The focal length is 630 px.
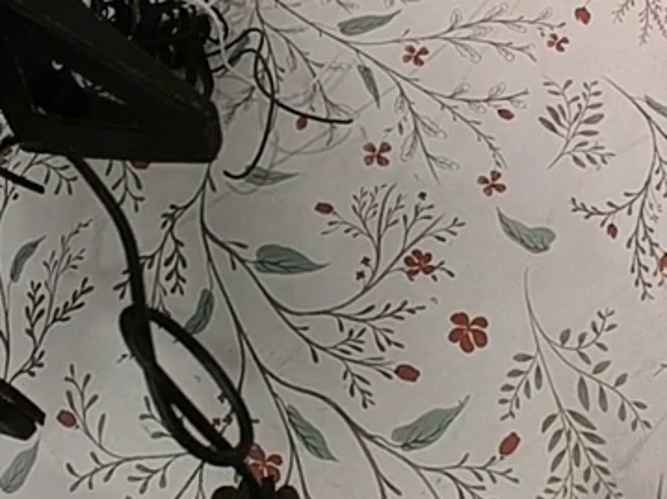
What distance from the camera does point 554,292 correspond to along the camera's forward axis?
250mm

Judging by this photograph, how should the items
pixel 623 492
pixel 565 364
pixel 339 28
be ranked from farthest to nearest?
1. pixel 339 28
2. pixel 565 364
3. pixel 623 492

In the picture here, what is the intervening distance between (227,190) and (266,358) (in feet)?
0.279

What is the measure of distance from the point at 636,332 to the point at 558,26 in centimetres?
16.4

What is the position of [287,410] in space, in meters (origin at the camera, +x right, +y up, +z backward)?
(-0.017, -0.064, -0.246)

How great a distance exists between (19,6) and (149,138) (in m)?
0.042

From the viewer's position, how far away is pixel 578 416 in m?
0.228

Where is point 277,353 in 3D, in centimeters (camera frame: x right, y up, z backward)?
(-2.2, -4.3, -25.7)

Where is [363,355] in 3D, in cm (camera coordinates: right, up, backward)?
(1.2, -4.2, -25.2)

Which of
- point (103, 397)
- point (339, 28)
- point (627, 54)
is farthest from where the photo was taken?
point (339, 28)

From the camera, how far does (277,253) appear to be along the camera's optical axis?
0.907 ft

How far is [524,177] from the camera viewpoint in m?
0.274

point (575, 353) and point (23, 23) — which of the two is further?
point (575, 353)

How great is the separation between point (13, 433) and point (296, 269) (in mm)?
179

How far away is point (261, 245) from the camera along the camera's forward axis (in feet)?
0.916

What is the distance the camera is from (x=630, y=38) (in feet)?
0.974

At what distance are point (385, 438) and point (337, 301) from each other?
2.39 inches

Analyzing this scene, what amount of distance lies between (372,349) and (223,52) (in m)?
0.184

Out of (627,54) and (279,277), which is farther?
(627,54)

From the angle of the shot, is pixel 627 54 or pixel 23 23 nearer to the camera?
pixel 23 23

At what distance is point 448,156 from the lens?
28.4 centimetres

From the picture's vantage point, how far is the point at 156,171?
12.00 inches

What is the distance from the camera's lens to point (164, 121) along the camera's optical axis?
12.8 cm
